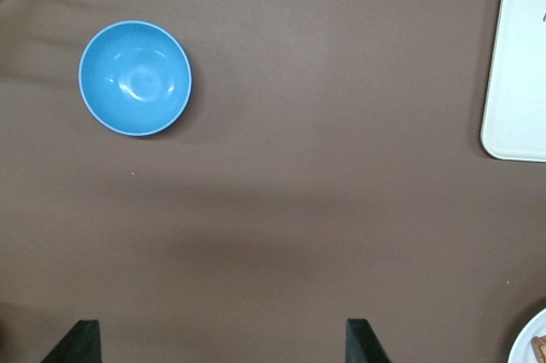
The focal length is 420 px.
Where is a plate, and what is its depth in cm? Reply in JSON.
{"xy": [537, 112], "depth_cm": 54.8}
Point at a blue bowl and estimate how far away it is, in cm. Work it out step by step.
Location: (134, 69)
Edge pixels: (135, 21), (135, 135)
Size in the image = 135 - 21 = 114 px
Physical size: about 13.5 cm
Distance = focal length * physical size / size in the image = 420 * 13.5 / 114 = 49.7 cm
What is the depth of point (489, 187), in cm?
56.6
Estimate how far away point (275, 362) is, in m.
0.61
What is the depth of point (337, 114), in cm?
55.1
